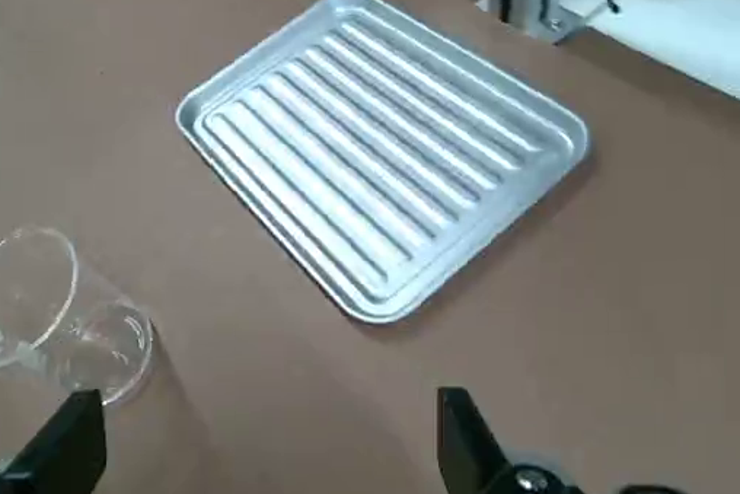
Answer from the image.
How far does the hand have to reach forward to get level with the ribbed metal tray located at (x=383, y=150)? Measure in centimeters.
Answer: 25.7 cm
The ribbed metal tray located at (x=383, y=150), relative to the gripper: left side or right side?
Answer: right
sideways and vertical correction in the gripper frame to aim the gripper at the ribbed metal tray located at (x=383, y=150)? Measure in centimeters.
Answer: right by 6.3 cm and up by 5.6 cm
